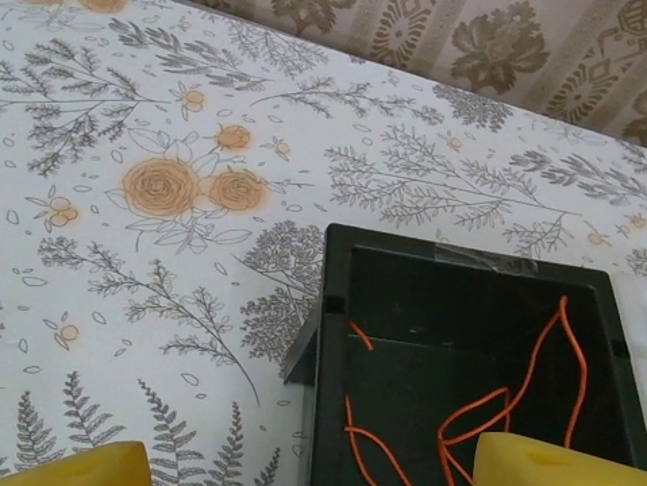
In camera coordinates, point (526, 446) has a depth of 8.3 cm.
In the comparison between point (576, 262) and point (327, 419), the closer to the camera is point (327, 419).
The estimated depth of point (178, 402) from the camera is 22.7 cm.
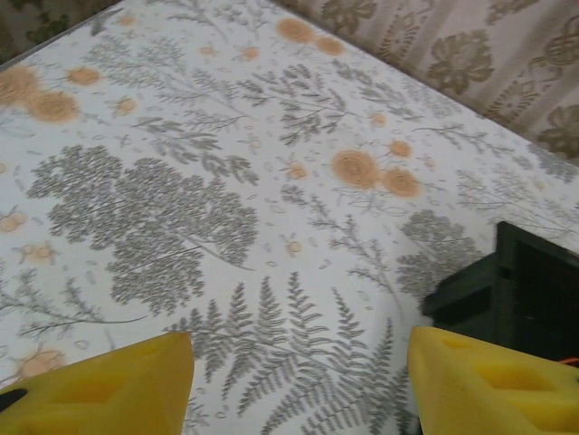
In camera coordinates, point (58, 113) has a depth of 26.3 cm.
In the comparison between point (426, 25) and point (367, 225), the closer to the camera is point (367, 225).
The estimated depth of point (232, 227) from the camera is 25.0 cm.
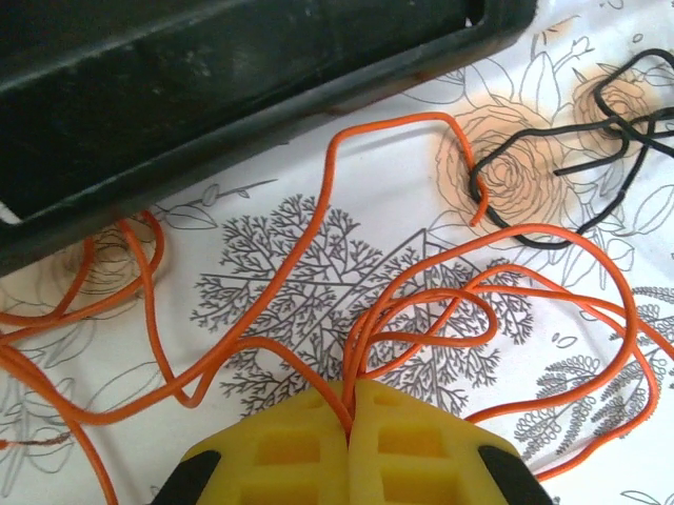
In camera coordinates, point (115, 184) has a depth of 6.7 cm.
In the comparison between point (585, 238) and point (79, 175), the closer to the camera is point (79, 175).
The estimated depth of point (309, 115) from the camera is 7.7 cm.
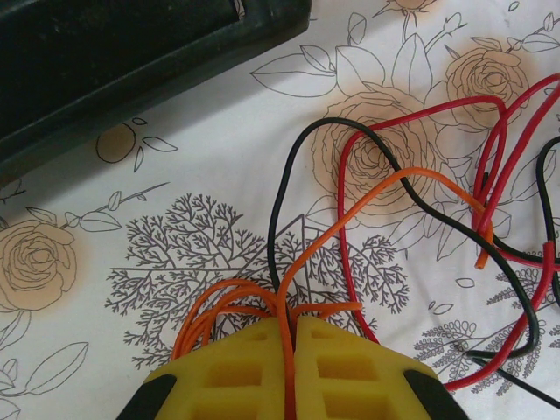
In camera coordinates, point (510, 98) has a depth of 10.5 cm.
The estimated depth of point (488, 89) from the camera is 10.5 cm.
